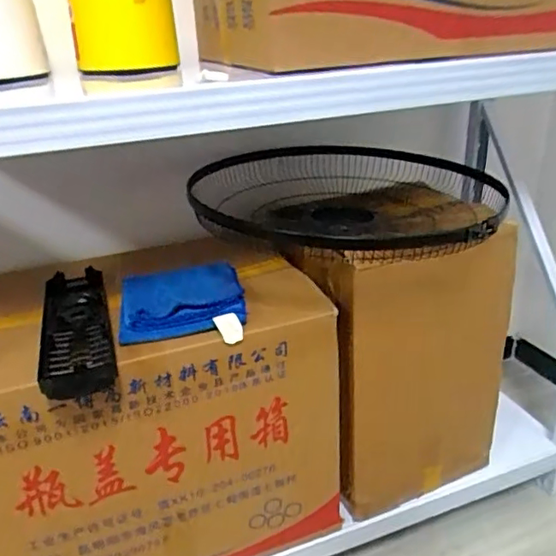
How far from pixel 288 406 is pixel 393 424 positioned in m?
0.256

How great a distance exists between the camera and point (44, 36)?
2.816 feet

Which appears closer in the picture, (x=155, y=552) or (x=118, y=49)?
(x=155, y=552)

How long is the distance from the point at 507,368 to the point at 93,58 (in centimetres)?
142.9

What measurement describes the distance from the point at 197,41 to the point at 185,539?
0.856 meters

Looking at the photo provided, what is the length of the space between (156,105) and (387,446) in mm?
713

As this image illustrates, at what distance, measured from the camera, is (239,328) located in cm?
75.8

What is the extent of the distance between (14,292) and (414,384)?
0.757 meters

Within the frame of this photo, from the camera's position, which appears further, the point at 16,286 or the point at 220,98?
the point at 16,286

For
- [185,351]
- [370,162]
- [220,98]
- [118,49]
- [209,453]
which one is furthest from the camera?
[370,162]

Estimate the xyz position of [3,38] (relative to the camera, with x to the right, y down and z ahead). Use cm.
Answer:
(-38.9, -34.1, 78.1)

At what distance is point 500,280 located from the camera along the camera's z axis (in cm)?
88.8

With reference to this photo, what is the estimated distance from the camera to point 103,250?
108.2 cm

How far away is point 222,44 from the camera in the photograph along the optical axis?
0.888 metres

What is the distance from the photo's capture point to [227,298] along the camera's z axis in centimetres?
80.3

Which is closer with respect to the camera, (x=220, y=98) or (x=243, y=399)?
(x=220, y=98)

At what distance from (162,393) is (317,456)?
30.1 centimetres

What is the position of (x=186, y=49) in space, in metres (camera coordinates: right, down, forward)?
(-0.176, -0.438, 1.053)

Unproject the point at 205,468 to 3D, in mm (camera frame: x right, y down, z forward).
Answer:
(-109, 287, 829)

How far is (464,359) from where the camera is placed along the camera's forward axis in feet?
3.227

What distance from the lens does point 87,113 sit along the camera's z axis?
22.75 inches

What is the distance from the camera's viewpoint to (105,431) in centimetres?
74.1

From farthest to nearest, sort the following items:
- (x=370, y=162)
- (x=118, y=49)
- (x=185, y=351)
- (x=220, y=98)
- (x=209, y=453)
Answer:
(x=370, y=162), (x=118, y=49), (x=209, y=453), (x=185, y=351), (x=220, y=98)
